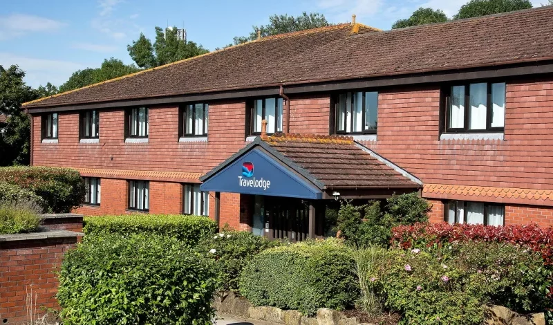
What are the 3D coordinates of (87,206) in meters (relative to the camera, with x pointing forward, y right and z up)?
(30.00, -8.04, -1.87)

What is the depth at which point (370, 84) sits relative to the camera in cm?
1873

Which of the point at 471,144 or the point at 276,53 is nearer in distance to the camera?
the point at 471,144

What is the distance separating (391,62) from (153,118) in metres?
10.7

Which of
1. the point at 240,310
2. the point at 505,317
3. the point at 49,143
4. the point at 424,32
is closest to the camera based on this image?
the point at 505,317

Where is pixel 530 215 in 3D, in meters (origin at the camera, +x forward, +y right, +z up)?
(15.75, 5.67, -1.18)

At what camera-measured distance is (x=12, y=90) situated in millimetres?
39562

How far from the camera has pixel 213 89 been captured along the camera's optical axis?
912 inches

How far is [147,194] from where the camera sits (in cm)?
2711

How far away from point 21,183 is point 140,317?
13056 mm

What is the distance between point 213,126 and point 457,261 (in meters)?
13.5

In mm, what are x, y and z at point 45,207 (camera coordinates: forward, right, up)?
(19141, -6275, -1229)

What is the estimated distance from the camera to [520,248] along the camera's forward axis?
39.5 ft

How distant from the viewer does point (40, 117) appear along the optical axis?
32.6 metres

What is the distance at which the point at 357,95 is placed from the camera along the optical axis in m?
19.7

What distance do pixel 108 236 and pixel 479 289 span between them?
563 cm

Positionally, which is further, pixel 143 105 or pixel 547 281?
pixel 143 105

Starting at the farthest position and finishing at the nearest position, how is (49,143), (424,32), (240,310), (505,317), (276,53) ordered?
(49,143)
(276,53)
(424,32)
(240,310)
(505,317)

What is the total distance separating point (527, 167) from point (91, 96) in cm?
1941

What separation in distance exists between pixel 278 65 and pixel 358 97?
198 inches

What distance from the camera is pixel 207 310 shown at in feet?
29.7

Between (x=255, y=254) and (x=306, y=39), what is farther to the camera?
(x=306, y=39)

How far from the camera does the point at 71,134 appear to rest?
30766mm
